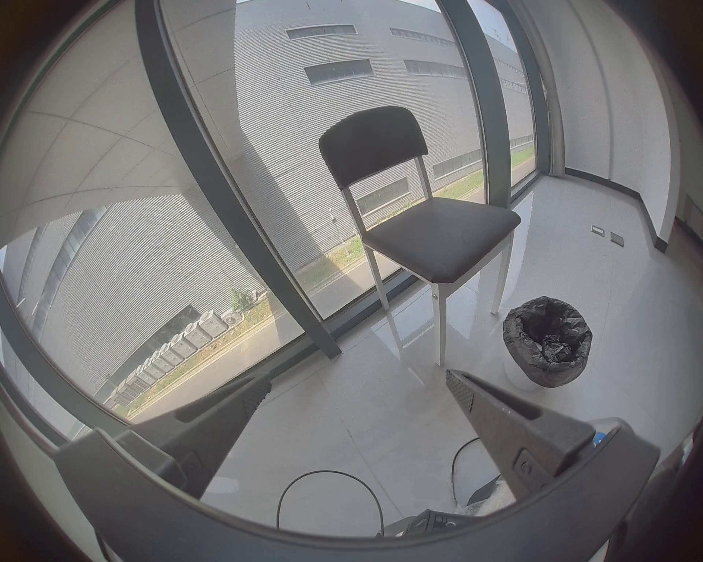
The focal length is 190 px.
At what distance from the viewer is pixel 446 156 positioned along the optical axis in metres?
0.85

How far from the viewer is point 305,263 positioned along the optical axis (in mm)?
747

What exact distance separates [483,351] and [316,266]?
72.9 centimetres

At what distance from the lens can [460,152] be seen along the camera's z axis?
2.894 feet

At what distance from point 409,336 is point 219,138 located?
965 mm

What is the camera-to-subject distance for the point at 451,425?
0.45 metres

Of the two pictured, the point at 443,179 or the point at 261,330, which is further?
the point at 443,179

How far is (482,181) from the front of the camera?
1085mm

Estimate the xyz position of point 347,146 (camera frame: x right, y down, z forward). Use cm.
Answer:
(-1.2, -40.4, 48.8)

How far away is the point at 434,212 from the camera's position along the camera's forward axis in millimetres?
498

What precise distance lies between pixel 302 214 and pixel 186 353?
0.75 m

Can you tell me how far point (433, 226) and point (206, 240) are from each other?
2.226ft

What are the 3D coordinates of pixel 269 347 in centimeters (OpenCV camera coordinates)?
(-37.8, 29.5, 80.3)

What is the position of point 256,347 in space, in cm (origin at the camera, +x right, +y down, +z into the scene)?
(-42.7, 29.1, 77.2)

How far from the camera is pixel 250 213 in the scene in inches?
21.89

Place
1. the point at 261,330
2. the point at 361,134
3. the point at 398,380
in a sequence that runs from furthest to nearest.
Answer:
the point at 261,330
the point at 398,380
the point at 361,134

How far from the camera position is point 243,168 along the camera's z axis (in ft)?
1.61

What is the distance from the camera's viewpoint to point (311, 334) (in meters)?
0.69

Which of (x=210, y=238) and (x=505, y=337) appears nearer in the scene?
(x=505, y=337)

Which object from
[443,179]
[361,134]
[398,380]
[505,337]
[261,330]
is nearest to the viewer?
[505,337]

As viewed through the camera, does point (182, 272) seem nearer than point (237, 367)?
Yes

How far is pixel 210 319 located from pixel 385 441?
748 mm

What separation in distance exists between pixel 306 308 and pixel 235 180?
481 millimetres
